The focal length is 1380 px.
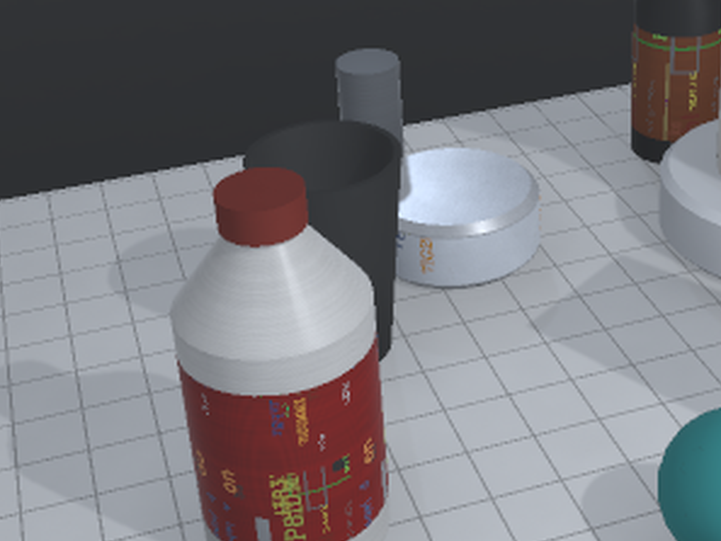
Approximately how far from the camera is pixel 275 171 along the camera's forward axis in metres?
0.46

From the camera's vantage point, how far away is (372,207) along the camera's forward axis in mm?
554

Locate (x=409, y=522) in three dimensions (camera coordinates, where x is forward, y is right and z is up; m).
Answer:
(0.521, 0.018, -0.093)

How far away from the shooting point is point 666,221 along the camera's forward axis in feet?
2.17

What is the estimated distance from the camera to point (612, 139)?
0.77 meters

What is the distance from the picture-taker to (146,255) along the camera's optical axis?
27.44 inches

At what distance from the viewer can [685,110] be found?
2.355 feet

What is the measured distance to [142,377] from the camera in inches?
24.04

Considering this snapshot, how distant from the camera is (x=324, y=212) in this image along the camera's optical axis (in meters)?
0.55

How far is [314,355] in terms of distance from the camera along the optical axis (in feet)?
1.47
